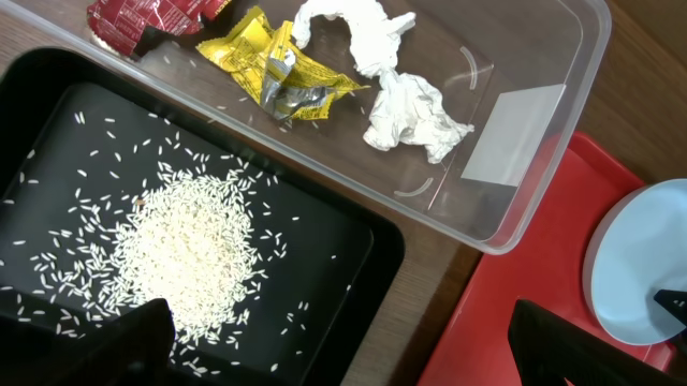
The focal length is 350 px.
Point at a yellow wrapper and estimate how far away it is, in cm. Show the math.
Position in the image: (249, 54)
Opposite edges: (234, 27), (327, 110)
Size in pixels = √((327 − 234)² + (110 − 27)²) = 125 px
Physical size ≈ 8.7 cm
Distance from the camera = focal length × physical size ÷ size in pixels = 350 × 8.7 ÷ 125 = 24.4 cm
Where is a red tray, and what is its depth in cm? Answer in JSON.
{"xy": [535, 273], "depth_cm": 35.4}
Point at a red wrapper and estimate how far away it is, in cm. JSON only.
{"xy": [120, 17], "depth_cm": 21.4}
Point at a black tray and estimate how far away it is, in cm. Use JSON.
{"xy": [56, 85], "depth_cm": 22.0}
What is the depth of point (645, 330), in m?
0.39
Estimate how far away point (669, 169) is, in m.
0.40
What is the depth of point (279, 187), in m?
0.27
